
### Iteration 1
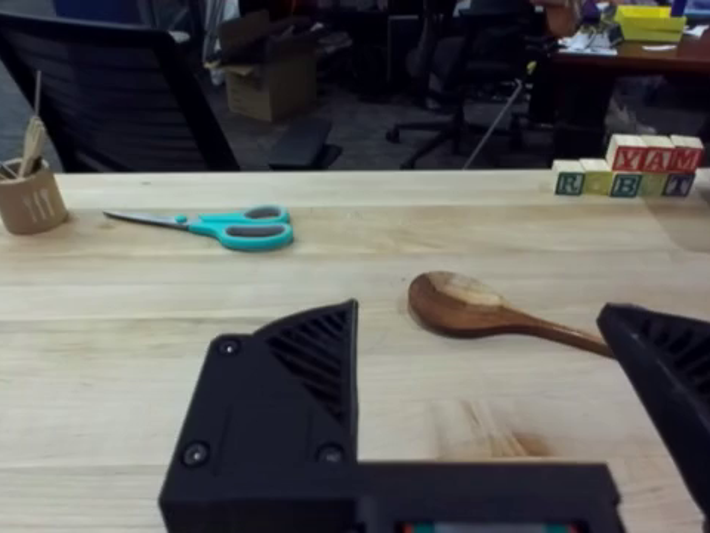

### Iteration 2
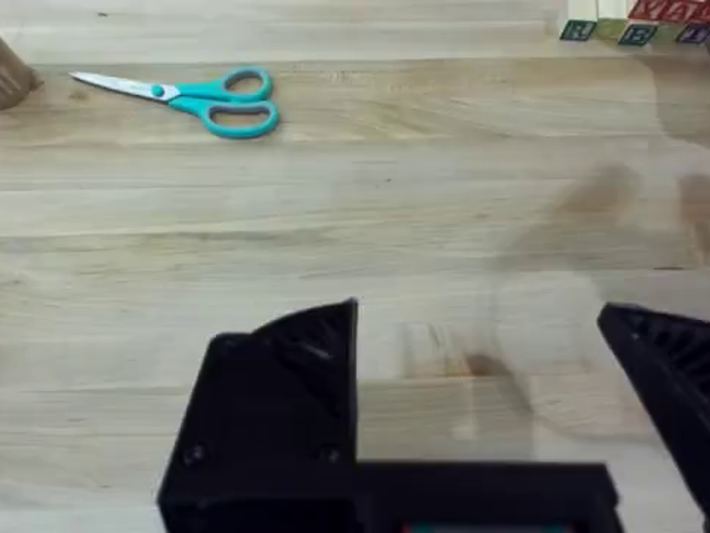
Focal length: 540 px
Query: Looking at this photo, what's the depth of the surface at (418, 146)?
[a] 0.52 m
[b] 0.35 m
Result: [a] 0.52 m
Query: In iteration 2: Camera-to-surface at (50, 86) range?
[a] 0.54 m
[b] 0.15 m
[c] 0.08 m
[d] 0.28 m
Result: [a] 0.54 m
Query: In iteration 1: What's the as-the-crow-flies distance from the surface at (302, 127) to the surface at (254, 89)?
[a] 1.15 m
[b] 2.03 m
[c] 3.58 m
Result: [b] 2.03 m
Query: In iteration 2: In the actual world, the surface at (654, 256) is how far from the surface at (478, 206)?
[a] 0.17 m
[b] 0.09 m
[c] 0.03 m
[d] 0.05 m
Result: [a] 0.17 m
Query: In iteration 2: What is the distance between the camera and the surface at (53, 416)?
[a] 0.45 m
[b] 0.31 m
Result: [a] 0.45 m
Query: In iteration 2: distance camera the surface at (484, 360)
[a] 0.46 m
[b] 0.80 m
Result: [a] 0.46 m
